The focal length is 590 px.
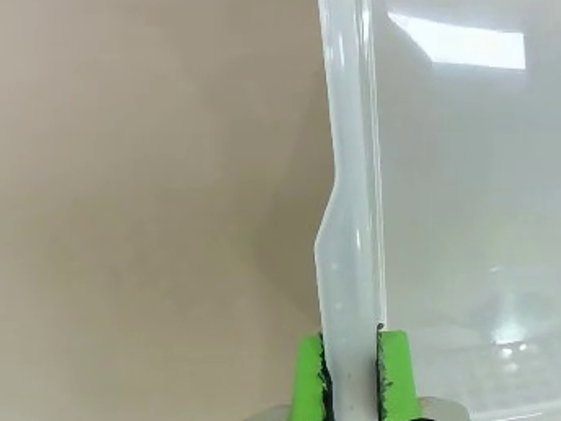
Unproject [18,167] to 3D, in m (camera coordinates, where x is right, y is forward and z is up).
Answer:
(-0.118, 0.248, 0.019)

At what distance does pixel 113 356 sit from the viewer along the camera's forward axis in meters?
0.281

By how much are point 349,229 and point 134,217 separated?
14.1 centimetres

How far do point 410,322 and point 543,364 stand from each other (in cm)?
6.4

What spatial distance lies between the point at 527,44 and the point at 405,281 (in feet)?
0.325

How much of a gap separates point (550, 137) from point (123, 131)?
16.5 cm

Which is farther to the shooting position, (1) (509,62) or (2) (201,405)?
(2) (201,405)

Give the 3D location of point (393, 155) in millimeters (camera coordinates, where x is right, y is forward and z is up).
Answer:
(39, 202, 19)

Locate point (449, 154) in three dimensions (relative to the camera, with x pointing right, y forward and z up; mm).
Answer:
(59, 200, 20)

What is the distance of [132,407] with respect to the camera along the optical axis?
0.959 feet

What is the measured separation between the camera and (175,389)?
11.13 inches

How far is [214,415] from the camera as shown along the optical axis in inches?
11.25

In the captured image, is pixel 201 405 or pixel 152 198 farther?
pixel 201 405

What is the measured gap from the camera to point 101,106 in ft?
0.757

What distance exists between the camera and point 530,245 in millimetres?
210

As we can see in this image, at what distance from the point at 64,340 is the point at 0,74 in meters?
0.133

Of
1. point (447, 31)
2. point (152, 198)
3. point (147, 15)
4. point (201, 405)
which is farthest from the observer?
point (201, 405)

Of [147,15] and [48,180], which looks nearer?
[147,15]

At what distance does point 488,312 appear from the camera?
22.4 centimetres

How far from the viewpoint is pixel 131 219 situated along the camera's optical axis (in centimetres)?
24.9

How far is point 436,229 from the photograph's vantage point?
0.694 ft

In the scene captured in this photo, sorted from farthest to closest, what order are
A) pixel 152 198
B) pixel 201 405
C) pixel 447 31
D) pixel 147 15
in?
1. pixel 201 405
2. pixel 152 198
3. pixel 147 15
4. pixel 447 31
